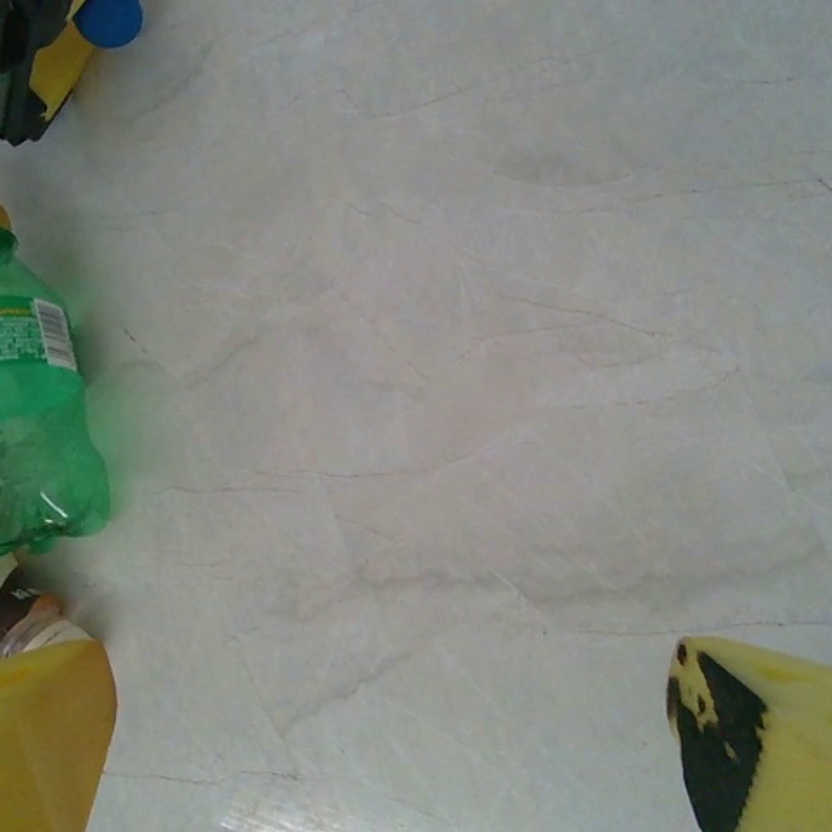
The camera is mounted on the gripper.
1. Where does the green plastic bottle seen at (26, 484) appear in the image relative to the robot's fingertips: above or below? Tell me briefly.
The green plastic bottle seen at (26, 484) appears above the robot's fingertips in the image.
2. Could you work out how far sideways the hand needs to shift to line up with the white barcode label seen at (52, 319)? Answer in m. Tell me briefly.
Approximately 0.14 metres left.
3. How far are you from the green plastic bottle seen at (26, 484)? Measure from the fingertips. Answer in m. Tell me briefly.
Around 0.22 metres, I'd say.
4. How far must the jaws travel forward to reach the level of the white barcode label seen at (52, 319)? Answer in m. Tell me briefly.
The white barcode label seen at (52, 319): 0.21 metres.
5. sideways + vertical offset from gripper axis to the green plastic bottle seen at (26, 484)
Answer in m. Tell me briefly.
Move 0.14 metres left and 0.07 metres down.
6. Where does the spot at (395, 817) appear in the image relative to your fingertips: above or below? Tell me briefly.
The spot at (395, 817) appears below the fingertips in the image.
